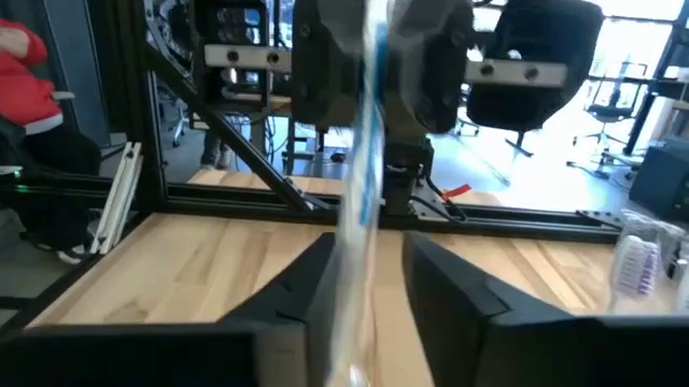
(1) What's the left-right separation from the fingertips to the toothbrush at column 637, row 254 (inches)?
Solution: right by 5.7 inches
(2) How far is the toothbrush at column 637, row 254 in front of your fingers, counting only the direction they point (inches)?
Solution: around 2.5 inches
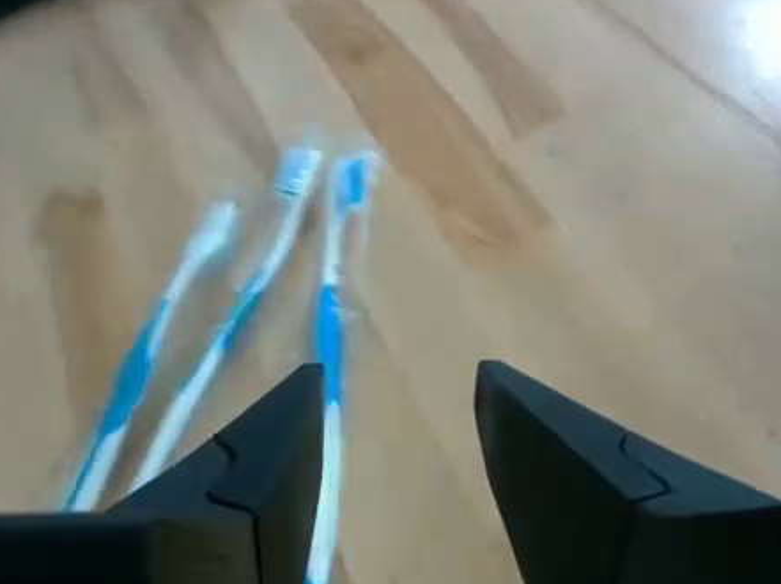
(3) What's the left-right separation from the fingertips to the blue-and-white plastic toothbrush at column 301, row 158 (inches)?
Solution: left by 1.5 inches
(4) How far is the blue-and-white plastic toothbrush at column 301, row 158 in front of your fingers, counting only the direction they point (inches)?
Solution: around 7.2 inches
